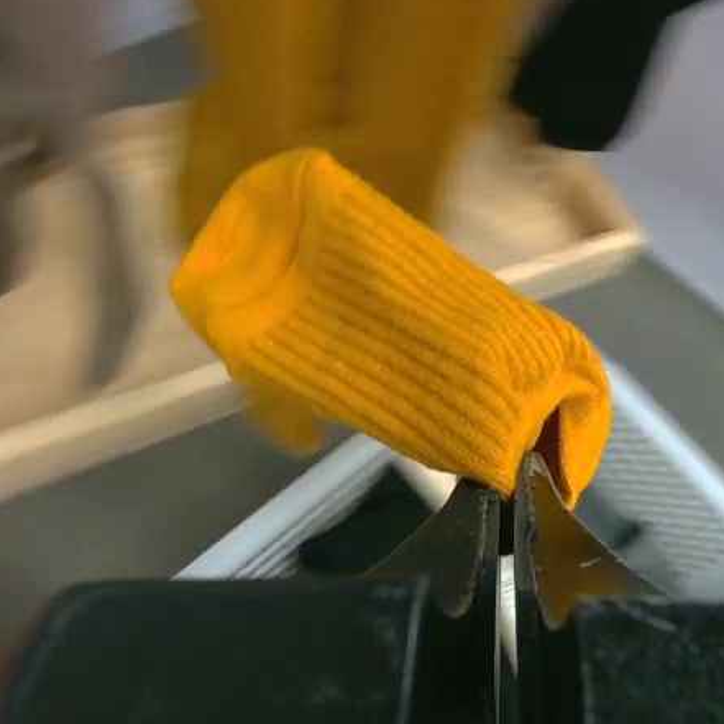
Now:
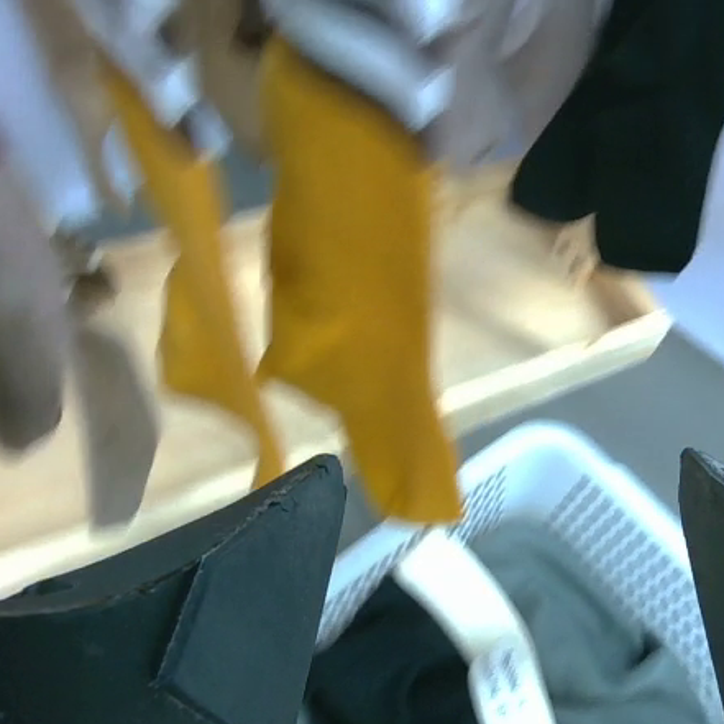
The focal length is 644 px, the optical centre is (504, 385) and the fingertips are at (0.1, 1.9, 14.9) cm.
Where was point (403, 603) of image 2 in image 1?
[405, 493]
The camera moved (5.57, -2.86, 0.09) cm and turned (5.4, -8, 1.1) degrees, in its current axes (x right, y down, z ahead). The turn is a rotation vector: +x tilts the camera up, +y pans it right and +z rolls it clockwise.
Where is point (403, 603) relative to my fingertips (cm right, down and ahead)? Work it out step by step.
In image 1: (405, 493)
Lens distortion: small
Without the rotation = (405, 493) rotated by (-5.4, 8, -1.1) degrees = (497, 556)
Parallax in x = 497 - 403 = 94 px
Pixels from centre = 497 - 504 = -7 px
Depth = (focal length * move right - pixels from centre * move ahead) / parallax = (644 * 5.57 - (-7) * 0.09) / 94 = (3587.08 - (-0.63)) / 94 = 3587.71 / 94 = 38.2 cm
Right of the camera = (x - centre x) * depth / focal length = (403 - 504) * 38.2 / 644 = -6.0 cm
Down from the camera = (y - centre y) * depth / focal length = (603 - 385) * 38.2 / 644 = 12.9 cm
Offset = (right, down, depth) - fingertips = (-6.0, 12.9, 38.2) - (0.1, 1.9, 14.9) = (-6.1, 11.0, 23.3) cm
Would the fingertips close on that exact spot? no
